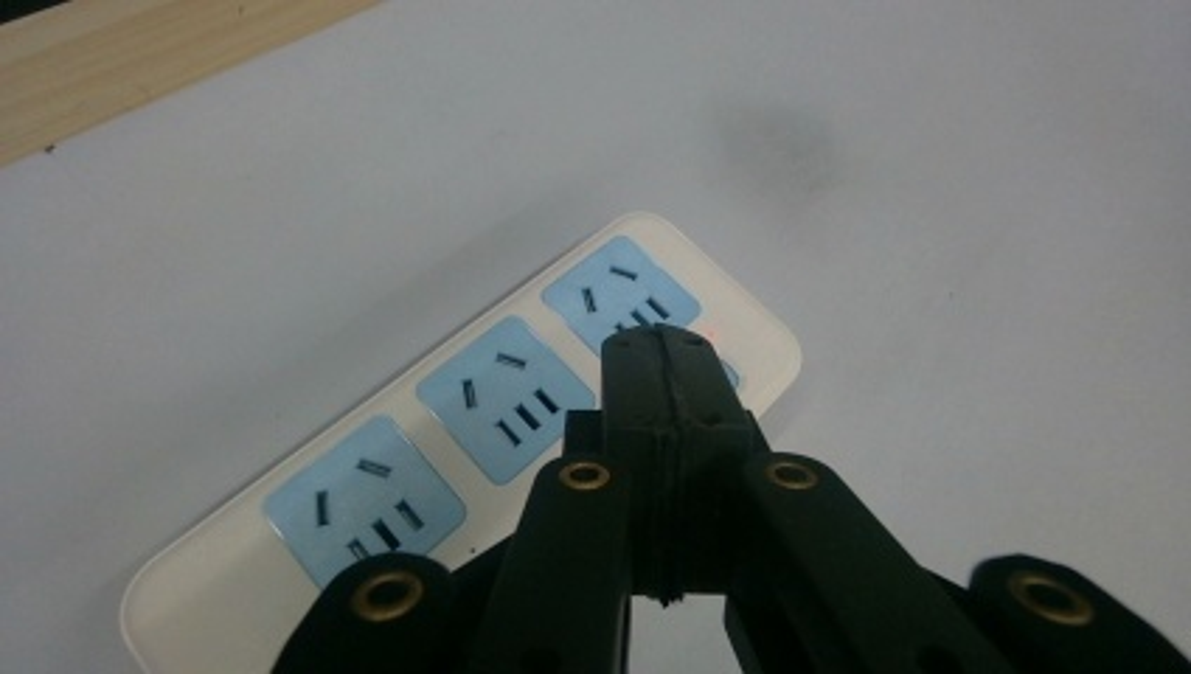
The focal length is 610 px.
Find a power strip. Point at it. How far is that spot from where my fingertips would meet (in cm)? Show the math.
Where the fingertips would meet: at (647, 377), depth: about 11.4 cm
Power strip: at (408, 481), depth: about 14.3 cm
Ahead = object depth - fingertip depth = 14.3 - 11.4 = 2.9 cm
Right of the fingertips: about -5.3 cm
Down from the fingertips: about 2.6 cm
Total distance = sqrt(ahead^2 + right^2 + down^2) = sqrt(2.9^2 + (-5.3)^2 + 2.6^2) = 6.6 cm
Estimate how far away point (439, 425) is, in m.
0.15
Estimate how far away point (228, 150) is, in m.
0.21
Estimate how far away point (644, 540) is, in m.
0.08
